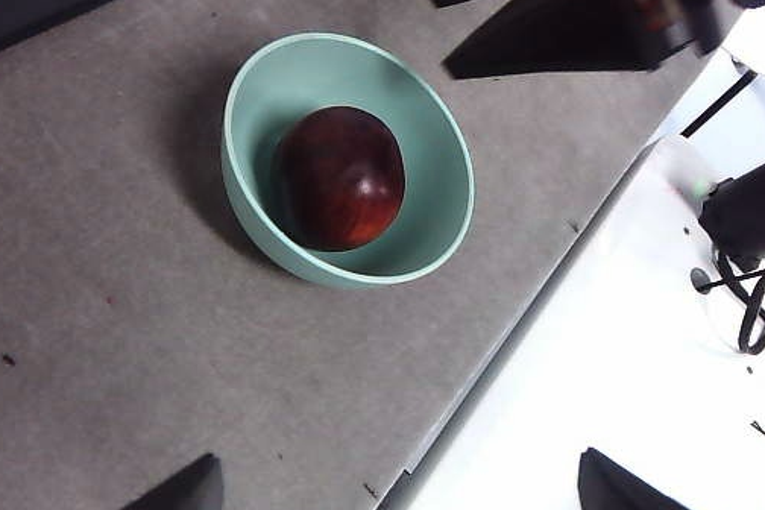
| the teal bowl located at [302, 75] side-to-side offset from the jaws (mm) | 49 to the left |
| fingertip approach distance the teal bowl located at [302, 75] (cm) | 24.6 |
